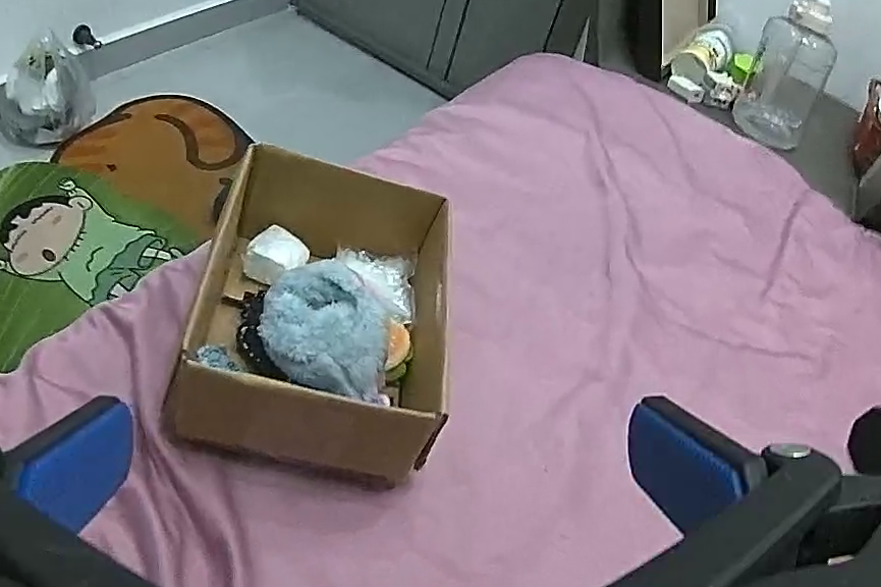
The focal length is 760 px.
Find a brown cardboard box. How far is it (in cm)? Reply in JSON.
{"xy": [331, 207], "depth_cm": 57.5}
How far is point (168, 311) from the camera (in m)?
0.53
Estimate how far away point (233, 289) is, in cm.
55.2
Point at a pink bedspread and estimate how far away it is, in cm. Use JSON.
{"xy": [631, 248], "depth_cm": 70.0}
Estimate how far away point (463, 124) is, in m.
0.81
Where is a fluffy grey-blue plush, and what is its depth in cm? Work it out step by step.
Position in the image: (320, 317)
Endpoints: (262, 312), (387, 337)
Apparent size = sqrt((387 - 262)**2 + (337 - 312)**2) = 127 px
True size ~ 8.1 cm
Distance from the camera = focal length * true size / apparent size = 760 * 8.1 / 127 = 48.5 cm
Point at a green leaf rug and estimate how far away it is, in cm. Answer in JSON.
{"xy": [37, 244], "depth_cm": 115.7}
